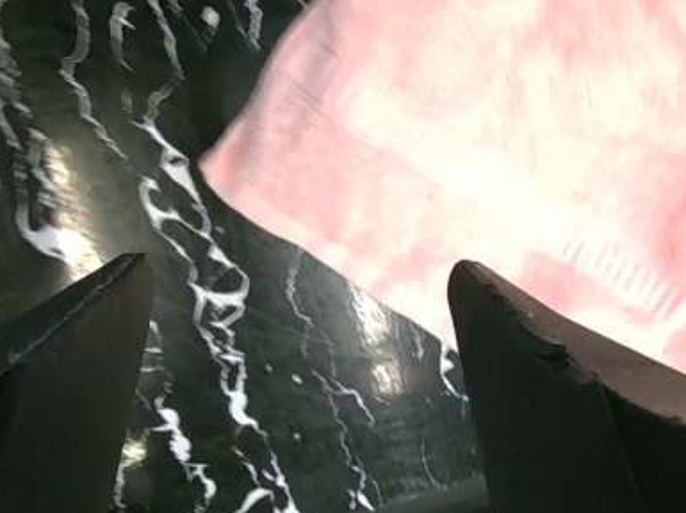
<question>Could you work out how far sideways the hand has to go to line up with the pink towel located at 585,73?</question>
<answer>127 millimeters to the right.</answer>
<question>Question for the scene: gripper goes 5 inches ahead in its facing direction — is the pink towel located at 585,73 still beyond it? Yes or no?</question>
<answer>Yes.</answer>
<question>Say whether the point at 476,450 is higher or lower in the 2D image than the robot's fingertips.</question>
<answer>Lower.</answer>
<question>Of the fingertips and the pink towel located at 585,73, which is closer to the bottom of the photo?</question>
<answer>The fingertips.</answer>
